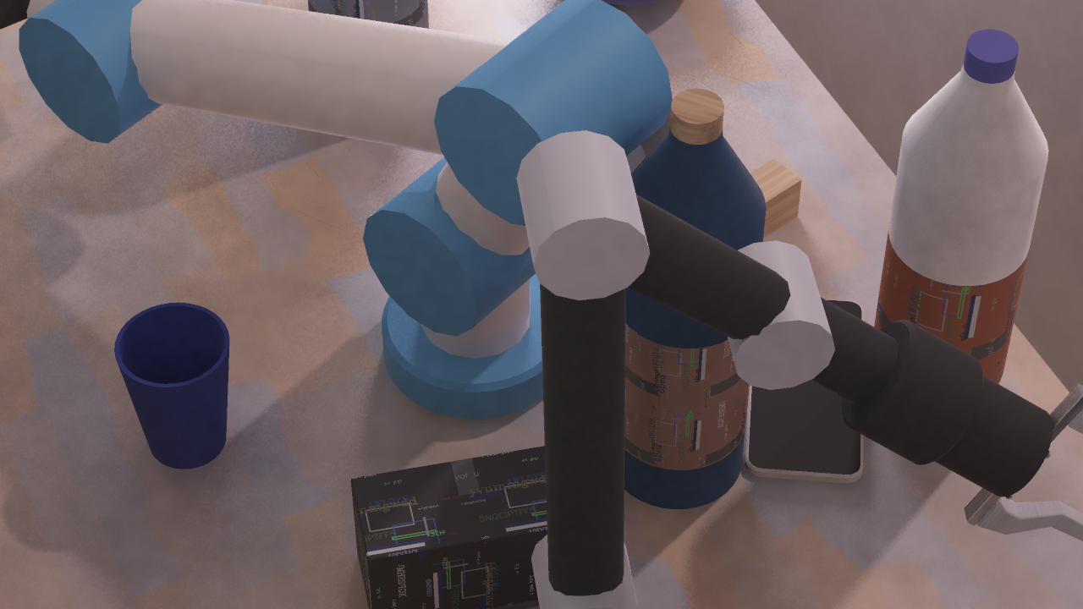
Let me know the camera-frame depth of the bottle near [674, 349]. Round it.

The photo places the bottle near [674, 349] at a depth of 1.5 meters.

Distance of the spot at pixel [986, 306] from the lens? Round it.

The spot at pixel [986, 306] has a depth from the camera of 1.5 meters.

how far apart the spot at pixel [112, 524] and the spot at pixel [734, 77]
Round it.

The Euclidean distance from the spot at pixel [112, 524] to the spot at pixel [734, 77] measures 0.6 meters.

